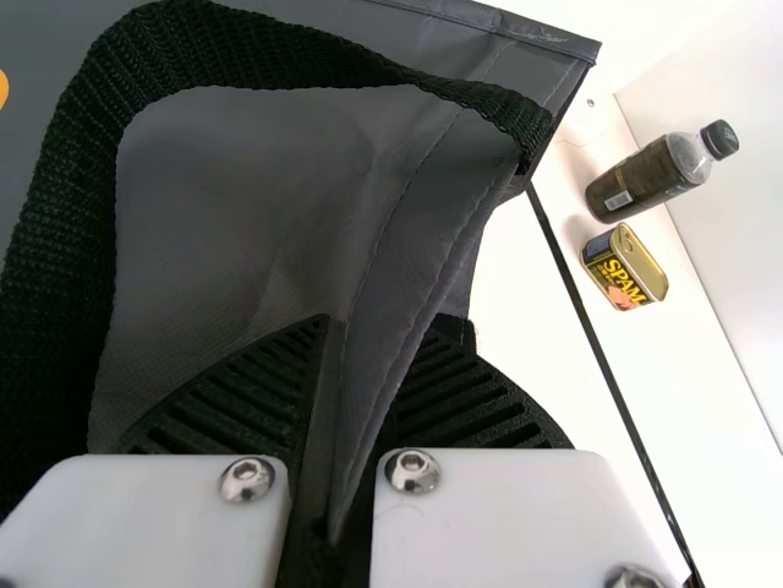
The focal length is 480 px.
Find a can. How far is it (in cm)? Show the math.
Position in the image: (629, 276)
Opposite edges: (598, 235), (648, 303)
Span in the image = sqrt((648 - 598)^2 + (303 - 235)^2) = 84 px
Real span ≈ 9.6 cm
Distance from the camera = focal length * real span / span in the image = 480 * 9.6 / 84 = 54.9 cm
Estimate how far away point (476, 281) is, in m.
0.456
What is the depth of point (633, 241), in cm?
54.2
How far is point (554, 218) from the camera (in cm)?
55.4
